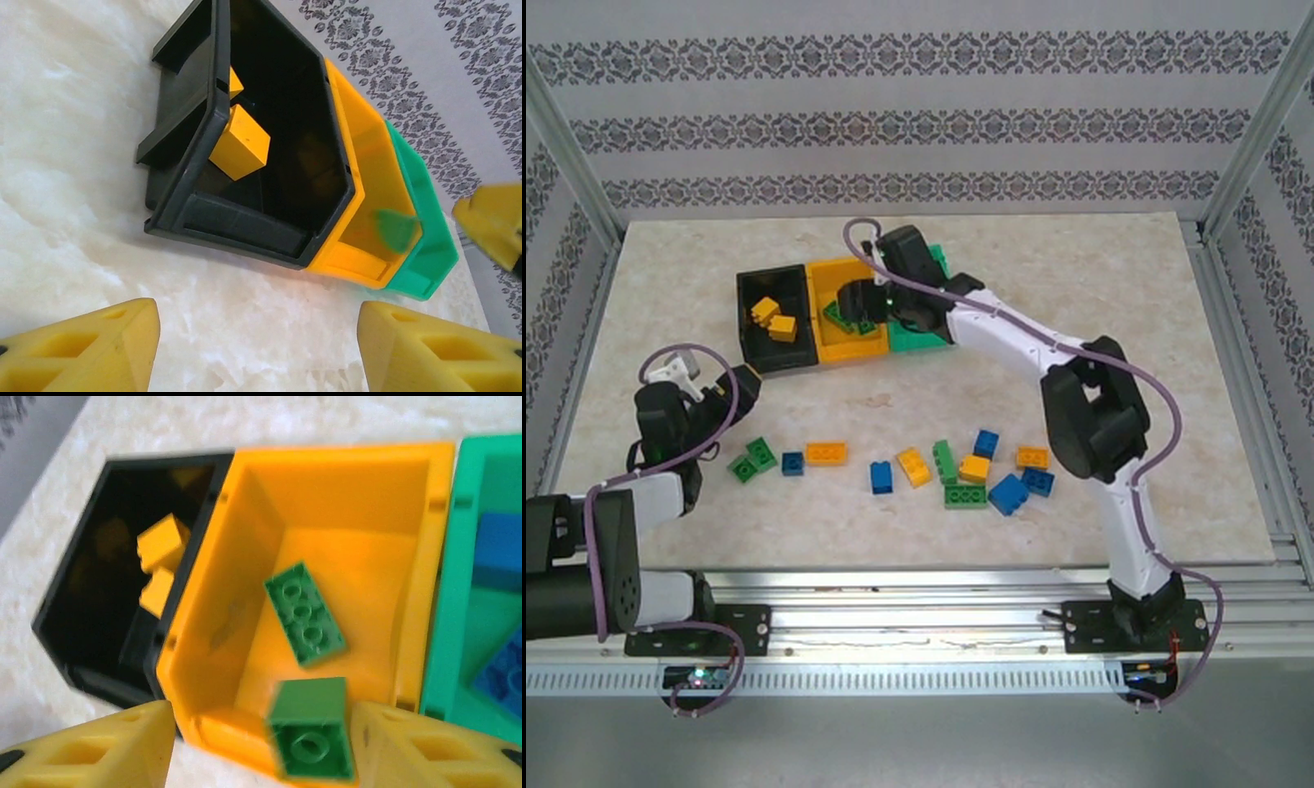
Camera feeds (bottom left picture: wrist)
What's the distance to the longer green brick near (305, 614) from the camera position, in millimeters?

207 mm

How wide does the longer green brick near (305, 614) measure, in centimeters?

3.1 cm

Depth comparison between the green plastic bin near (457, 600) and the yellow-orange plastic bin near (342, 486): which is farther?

The yellow-orange plastic bin

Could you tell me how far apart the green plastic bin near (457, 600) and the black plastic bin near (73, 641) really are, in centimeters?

25.0 cm

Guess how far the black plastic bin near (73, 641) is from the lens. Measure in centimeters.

24.1 cm

